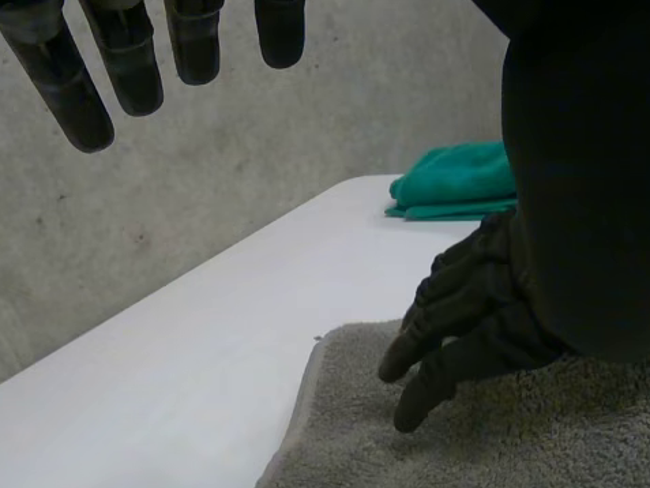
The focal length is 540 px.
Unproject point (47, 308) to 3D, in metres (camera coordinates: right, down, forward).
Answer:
(-0.342, 0.080, 0.637)

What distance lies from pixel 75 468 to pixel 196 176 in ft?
1.551

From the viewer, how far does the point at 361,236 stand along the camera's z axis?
70.7cm

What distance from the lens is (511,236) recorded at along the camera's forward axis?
238 millimetres

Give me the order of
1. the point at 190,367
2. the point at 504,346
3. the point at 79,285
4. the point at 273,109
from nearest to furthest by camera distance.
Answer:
the point at 504,346
the point at 190,367
the point at 79,285
the point at 273,109

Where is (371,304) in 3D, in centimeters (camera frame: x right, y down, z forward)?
(4.5, 6.0, 52.7)

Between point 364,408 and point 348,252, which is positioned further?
point 348,252

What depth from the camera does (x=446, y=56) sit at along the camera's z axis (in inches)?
49.87

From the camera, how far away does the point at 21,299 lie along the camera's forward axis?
2.014 feet

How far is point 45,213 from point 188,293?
0.655 ft

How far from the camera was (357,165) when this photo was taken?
1.055 m

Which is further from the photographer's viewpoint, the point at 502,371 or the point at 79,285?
the point at 79,285

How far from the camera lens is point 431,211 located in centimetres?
68.3

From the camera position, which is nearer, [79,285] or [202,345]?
[202,345]

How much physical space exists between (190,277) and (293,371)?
13.76 inches

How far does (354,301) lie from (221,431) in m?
0.199

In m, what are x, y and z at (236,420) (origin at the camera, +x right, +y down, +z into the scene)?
(-0.069, 0.138, 0.408)

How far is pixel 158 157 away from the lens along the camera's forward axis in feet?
2.428

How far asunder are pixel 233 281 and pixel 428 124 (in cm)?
71.5

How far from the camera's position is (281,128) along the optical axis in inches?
35.64

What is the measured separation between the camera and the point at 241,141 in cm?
84.6

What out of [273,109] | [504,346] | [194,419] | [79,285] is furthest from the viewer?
[273,109]

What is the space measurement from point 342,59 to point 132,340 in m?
0.657
